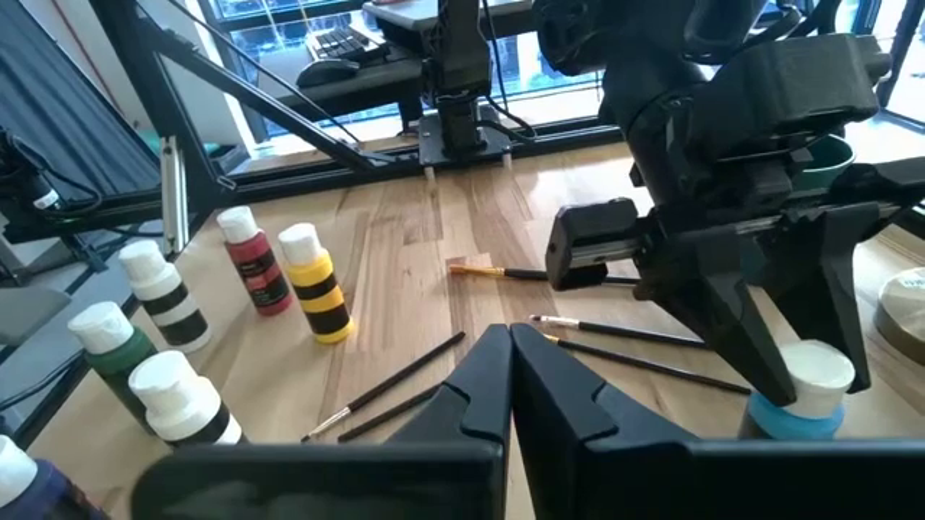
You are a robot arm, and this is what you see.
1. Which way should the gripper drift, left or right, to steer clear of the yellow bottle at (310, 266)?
Right.
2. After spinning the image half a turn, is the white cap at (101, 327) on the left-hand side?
No.
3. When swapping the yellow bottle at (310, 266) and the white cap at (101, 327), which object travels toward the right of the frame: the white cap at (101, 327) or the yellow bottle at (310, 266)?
The white cap.
